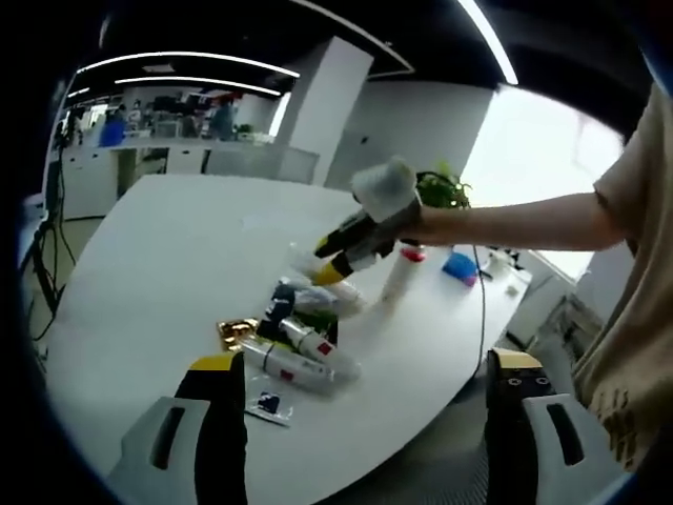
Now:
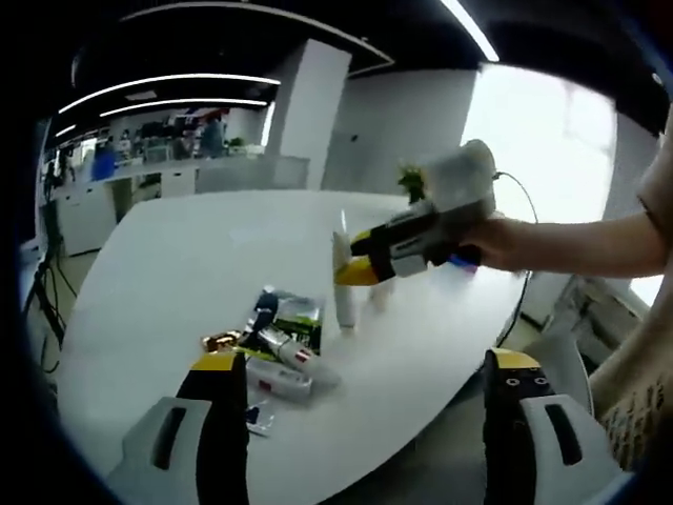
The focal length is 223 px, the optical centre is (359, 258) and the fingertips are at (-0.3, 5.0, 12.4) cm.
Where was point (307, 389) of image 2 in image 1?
[330, 380]
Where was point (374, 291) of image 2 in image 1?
[388, 293]
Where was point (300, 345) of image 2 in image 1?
[321, 338]
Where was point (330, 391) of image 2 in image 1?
[351, 383]
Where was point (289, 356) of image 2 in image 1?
[311, 347]
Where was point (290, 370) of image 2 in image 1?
[312, 362]
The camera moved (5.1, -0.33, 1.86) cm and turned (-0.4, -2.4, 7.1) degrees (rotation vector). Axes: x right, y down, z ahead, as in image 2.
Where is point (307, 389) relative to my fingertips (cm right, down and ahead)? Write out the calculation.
In image 1: (330, 380)
Lens distortion: too large to triangulate
Depth: about 21.3 cm
Right of the camera: about -5.8 cm
Down from the camera: about 14.6 cm
From the fingertips = (right, down, depth) - fingertips = (-5.8, 14.6, 21.3) - (-0.3, 5.0, 12.4) = (-5.5, 9.6, 8.9) cm
Between the fingers? no
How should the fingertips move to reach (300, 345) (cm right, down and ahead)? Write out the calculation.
In image 1: (321, 338)
Lens distortion: too large to triangulate
Depth: about 26.2 cm
Right of the camera: about -7.5 cm
Down from the camera: about 11.1 cm
From the fingertips = (right, down, depth) - fingertips = (-7.5, 11.1, 26.2) - (-0.3, 5.0, 12.4) = (-7.2, 6.1, 13.8) cm
Between the fingers? no
